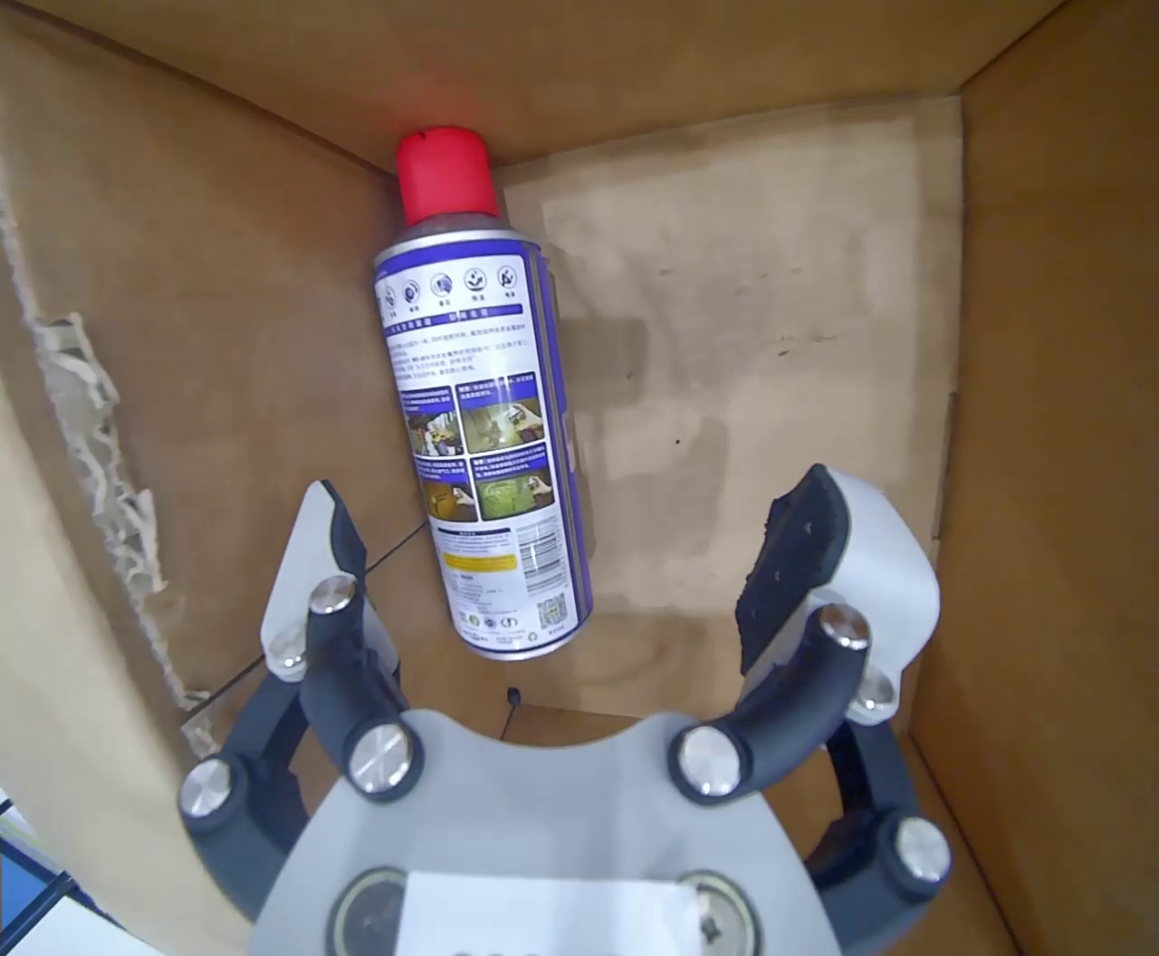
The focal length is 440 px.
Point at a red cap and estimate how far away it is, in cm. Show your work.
Position in the image: (448, 173)
Endpoints: (399, 182), (490, 168)
Apparent span = √((490 - 399)² + (182 - 168)²) = 92 px
Physical span ≈ 3.2 cm
Depth = focal length × physical span / apparent span = 440 × 3.2 / 92 = 15.3 cm
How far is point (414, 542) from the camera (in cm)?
17.9
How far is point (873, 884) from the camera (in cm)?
5.4
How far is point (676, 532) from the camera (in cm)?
20.8
